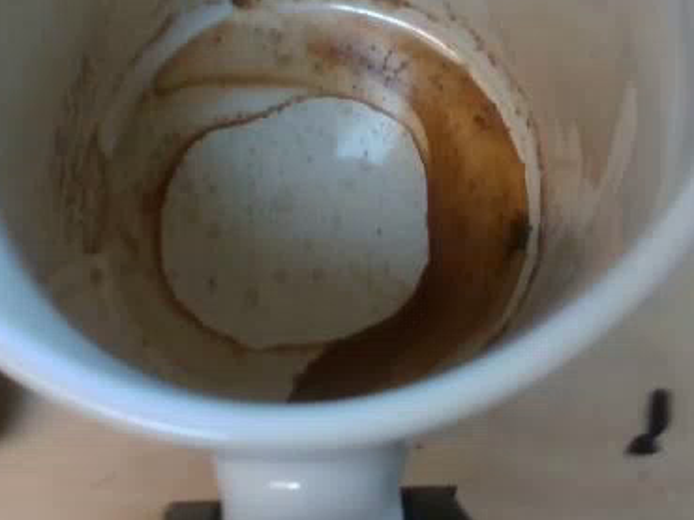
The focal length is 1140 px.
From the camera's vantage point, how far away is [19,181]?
135mm

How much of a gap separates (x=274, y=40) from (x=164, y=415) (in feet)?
0.324

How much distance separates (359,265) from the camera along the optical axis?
0.188 m

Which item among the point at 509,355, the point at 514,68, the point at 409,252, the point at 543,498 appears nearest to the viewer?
the point at 509,355

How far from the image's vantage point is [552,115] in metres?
0.160

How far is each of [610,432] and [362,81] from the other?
83 mm

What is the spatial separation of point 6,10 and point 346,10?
5.9 centimetres

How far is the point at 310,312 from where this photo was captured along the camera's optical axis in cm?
18.8

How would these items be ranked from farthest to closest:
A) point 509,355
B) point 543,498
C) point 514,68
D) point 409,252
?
point 543,498, point 409,252, point 514,68, point 509,355

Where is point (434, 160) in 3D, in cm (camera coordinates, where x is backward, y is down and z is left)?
(-18.5, -1.6, -1.4)

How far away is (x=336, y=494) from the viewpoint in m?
0.100

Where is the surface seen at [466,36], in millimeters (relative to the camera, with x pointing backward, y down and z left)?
(-171, -33, -17)

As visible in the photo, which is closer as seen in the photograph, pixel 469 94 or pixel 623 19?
pixel 623 19

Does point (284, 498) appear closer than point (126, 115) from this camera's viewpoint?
Yes

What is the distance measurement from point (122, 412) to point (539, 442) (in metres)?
0.139

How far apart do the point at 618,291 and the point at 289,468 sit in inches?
1.25

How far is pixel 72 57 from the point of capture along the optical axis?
0.489 feet

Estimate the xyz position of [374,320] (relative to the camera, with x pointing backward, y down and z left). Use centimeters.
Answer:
(-18.7, 1.0, -0.4)

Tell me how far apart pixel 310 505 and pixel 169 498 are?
12.0 centimetres

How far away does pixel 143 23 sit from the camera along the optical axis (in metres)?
0.161

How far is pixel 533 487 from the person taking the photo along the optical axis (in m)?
0.215

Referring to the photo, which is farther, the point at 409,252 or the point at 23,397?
the point at 23,397

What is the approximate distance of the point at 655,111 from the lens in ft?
0.404
